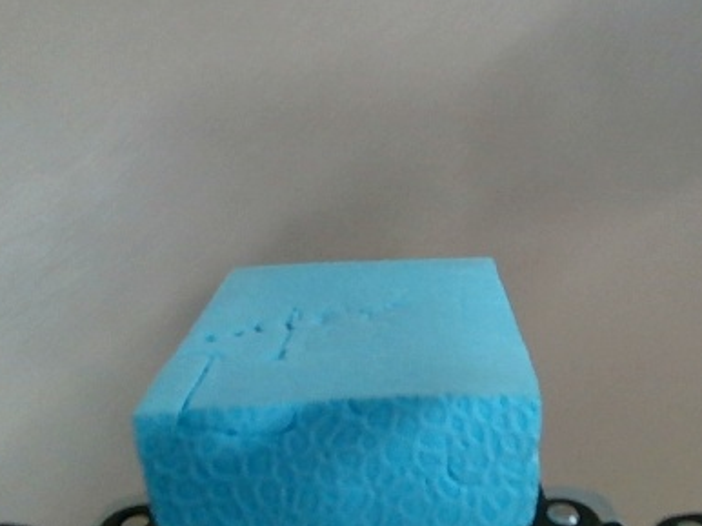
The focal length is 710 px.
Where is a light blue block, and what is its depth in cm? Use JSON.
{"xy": [339, 426], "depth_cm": 10.2}
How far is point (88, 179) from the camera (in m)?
0.27
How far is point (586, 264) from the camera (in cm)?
28.3
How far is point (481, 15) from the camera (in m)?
0.26
